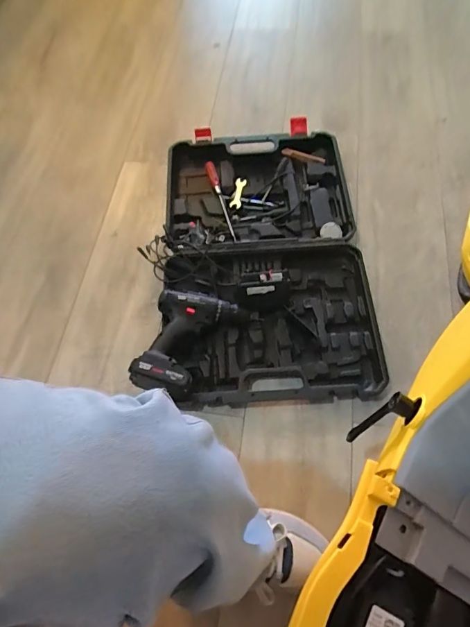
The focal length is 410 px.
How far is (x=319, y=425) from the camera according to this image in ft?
2.44

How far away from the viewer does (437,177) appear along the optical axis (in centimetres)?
97.0

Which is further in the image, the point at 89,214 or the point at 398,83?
the point at 398,83

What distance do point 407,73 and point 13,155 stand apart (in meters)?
1.12

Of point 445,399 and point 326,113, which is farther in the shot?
point 326,113

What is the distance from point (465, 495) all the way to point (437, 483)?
0.03 metres

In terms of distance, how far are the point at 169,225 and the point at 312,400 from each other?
1.600ft

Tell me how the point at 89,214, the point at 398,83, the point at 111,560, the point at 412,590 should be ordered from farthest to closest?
the point at 398,83 > the point at 89,214 > the point at 412,590 > the point at 111,560

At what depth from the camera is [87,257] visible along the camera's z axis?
94.2 centimetres

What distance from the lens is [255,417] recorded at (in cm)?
76.3

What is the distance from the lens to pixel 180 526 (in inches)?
8.22

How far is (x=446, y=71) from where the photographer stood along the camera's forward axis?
1162 mm

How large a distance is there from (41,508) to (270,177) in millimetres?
895

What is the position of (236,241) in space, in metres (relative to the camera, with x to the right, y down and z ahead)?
(0.004, -0.155, 0.878)

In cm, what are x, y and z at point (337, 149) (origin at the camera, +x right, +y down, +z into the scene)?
(25.2, -40.5, 100.1)

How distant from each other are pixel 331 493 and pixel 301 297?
37.1cm

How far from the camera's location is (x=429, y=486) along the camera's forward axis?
429 mm

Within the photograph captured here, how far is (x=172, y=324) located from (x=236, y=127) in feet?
2.28

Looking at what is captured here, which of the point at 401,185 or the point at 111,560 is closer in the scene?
the point at 111,560

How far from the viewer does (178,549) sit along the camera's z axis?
211mm

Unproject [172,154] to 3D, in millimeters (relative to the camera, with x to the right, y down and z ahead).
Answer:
(-152, -389, 992)

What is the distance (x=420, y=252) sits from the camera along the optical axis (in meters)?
0.90

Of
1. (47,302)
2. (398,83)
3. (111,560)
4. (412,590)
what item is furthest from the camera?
(398,83)
